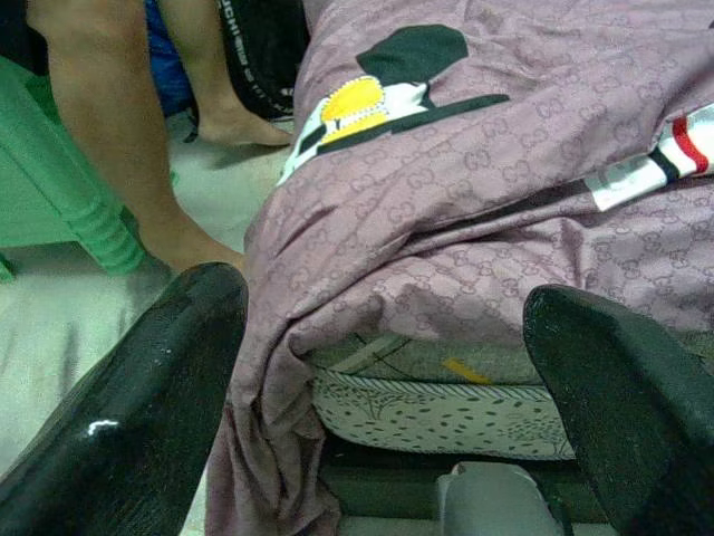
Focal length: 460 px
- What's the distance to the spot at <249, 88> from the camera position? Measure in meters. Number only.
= 1.152
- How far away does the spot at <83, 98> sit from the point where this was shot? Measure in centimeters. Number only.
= 57.6
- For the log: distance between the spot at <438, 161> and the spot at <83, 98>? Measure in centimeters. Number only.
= 52.0
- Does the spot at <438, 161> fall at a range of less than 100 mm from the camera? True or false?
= False
